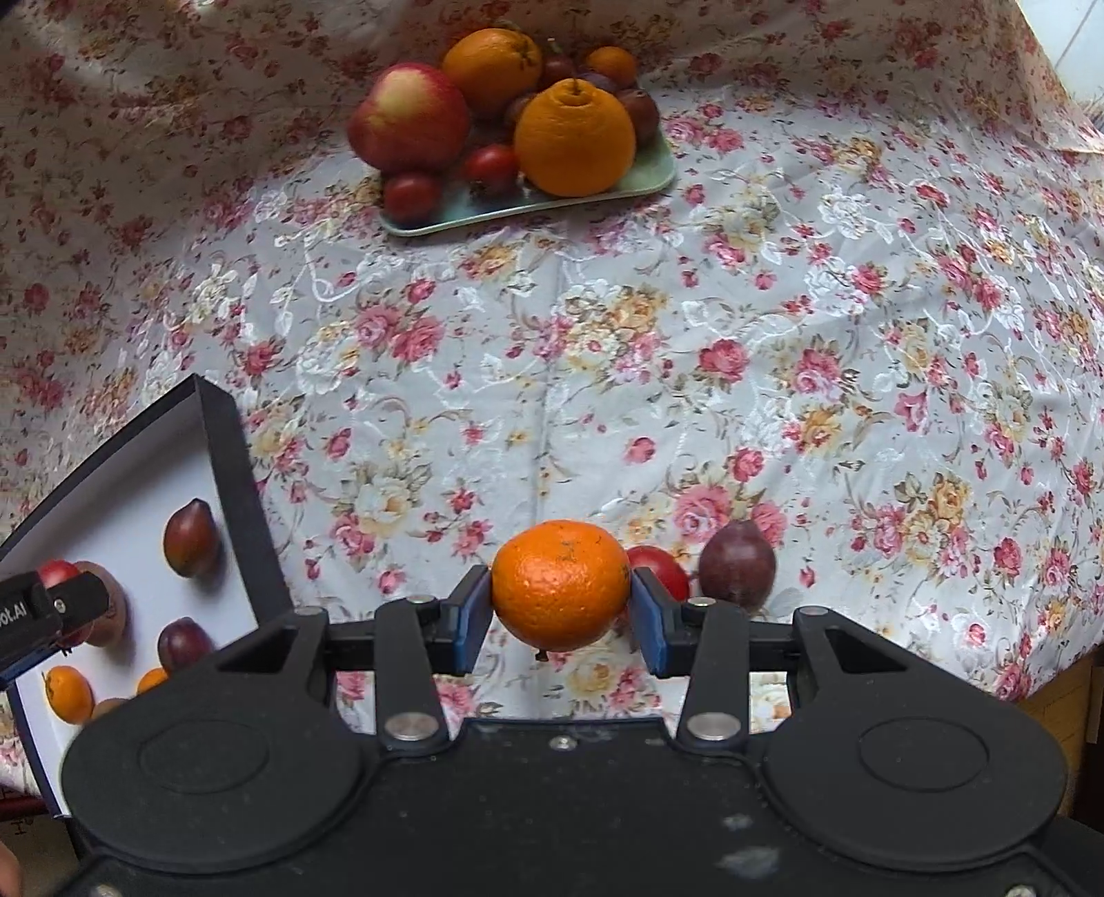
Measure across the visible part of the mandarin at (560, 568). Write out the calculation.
Physical span ≈ 3.4 cm
Edge pixels: (560, 520), (560, 651)
Apparent span = 651 - 520 = 131 px
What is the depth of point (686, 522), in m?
0.227
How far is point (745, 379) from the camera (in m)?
0.244
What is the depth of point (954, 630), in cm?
19.6
